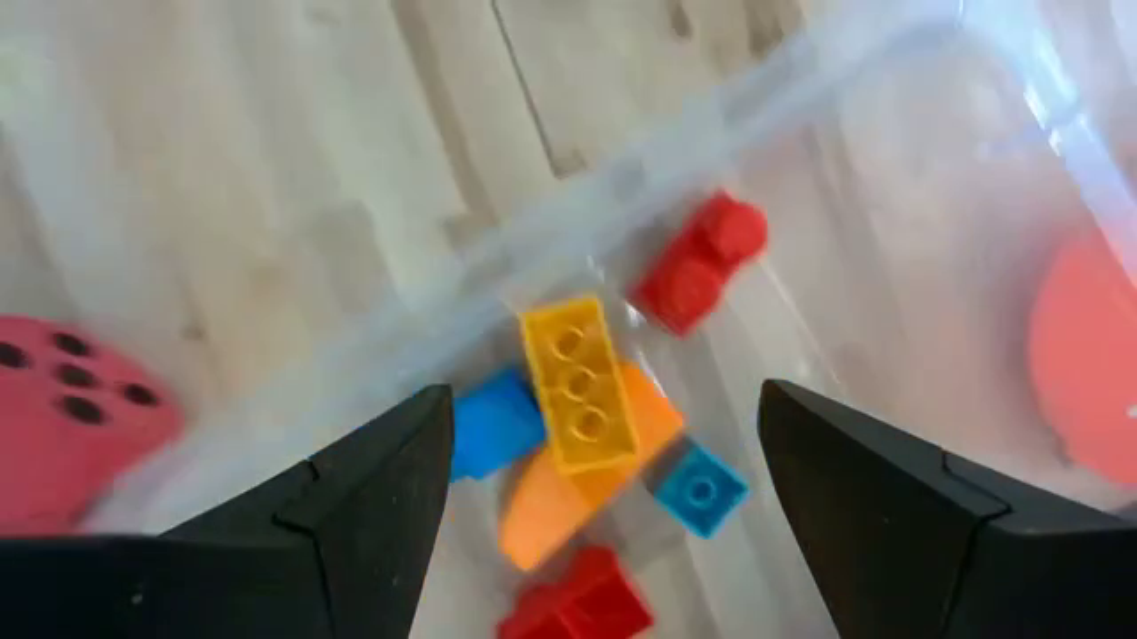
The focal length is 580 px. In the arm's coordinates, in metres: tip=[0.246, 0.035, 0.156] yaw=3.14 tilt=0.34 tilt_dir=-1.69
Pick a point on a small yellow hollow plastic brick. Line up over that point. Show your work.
Small yellow hollow plastic brick: at (581, 398)
Spot straight below the gripper: (580, 357)
Offset right in the picture ≈ 0.001 m
Offset up in the picture ≈ -0.016 m
Picture right, in the arm's axes = (cos(yaw), sin(yaw)) = (cos(3.14), sin(3.14)) = (-1.000, 0.002)
Picture up, in the arm's axes = (-sin(yaw), cos(yaw)) = (-0.002, -1.000)
Move = offset right * picture right + offset up * picture up = 0.001 * (-1.000, 0.002) + (-0.016) * (-0.002, -1.000) = (-0.001, 0.016) m
New position = tip + move = (0.246, 0.035) + (-0.001, 0.016) = (0.245, 0.051) m
Length of the move = sqrt((-0.001)^2 + 0.016^2) = 0.016 m
Lined up before moving (within 0.02 m)? 0.016 < 0.02, so yes
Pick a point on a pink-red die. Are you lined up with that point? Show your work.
Pink-red die: at (89, 410)
Spot straight below the gripper: (580, 357)
Offset right in the picture ≈ -0.181 m
Offset up in the picture ≈ -0.019 m
Picture right, in the arm's axes = (cos(yaw), sin(yaw)) = (cos(3.14), sin(3.14)) = (-1.000, 0.002)
Picture up, in the arm's axes = (-sin(yaw), cos(yaw)) = (-0.002, -1.000)
Move = offset right * picture right + offset up * picture up = -0.181 * (-1.000, 0.002) + (-0.019) * (-0.002, -1.000) = (0.181, 0.019) m
New position = tip + move = (0.246, 0.035) + (0.181, 0.019) = (0.427, 0.054) m
Length of the move = sqrt(0.181^2 + 0.019^2) = 0.182 m
Lined up (within 0.02 m)? 0.182 >= 0.02, so no
